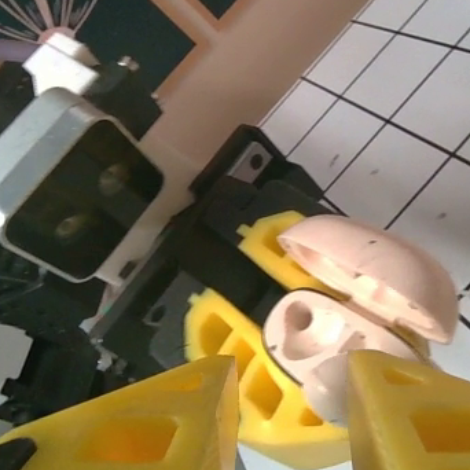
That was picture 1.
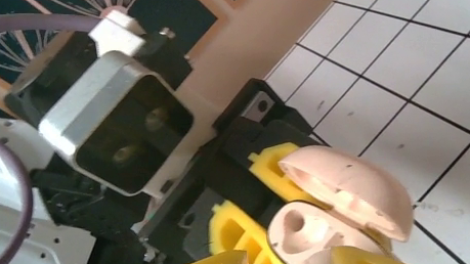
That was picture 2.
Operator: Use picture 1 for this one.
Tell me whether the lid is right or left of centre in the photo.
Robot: right
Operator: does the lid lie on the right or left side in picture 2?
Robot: right
